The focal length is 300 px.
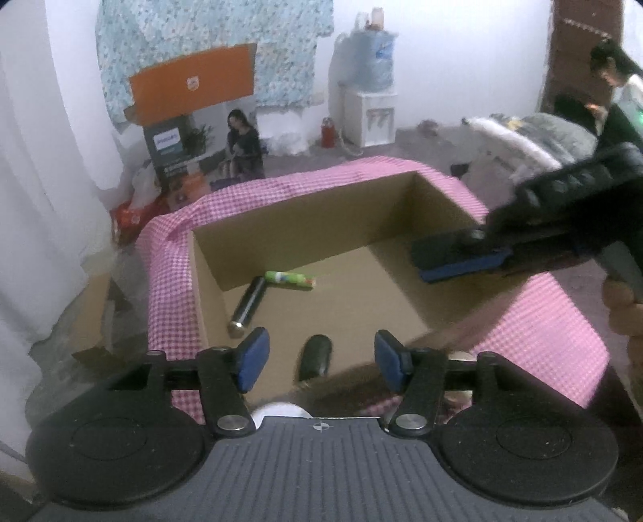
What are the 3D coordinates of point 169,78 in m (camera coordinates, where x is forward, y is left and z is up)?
(0.787, 0.522, 0.639)

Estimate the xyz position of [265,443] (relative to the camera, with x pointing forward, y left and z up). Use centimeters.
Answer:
(5.2, 1.1, -3.6)

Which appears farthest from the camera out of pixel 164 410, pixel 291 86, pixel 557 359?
pixel 291 86

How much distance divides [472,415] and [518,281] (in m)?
0.265

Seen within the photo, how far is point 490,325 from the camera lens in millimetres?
300

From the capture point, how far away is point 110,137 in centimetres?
124.8

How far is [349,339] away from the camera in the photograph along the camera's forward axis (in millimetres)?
341

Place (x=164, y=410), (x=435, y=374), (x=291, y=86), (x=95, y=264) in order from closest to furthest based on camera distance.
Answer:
(x=164, y=410) → (x=435, y=374) → (x=95, y=264) → (x=291, y=86)

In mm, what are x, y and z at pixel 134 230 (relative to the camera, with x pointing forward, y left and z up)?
(1184, 865, 160)

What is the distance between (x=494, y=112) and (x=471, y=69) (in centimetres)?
52.9

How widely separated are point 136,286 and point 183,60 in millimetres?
877

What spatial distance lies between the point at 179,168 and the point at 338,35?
1.269m

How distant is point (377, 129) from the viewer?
1757mm

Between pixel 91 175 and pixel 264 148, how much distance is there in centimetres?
104.5

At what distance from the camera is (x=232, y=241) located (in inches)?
13.93

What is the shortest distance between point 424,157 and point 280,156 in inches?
35.08

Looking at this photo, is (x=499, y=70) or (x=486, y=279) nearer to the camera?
(x=486, y=279)

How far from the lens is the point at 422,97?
186.6 cm

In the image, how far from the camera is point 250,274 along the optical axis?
39.9cm

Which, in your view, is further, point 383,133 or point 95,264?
point 383,133

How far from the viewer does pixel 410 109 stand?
1905mm

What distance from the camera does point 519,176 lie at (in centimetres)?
63.8

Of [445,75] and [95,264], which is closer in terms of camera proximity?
[95,264]
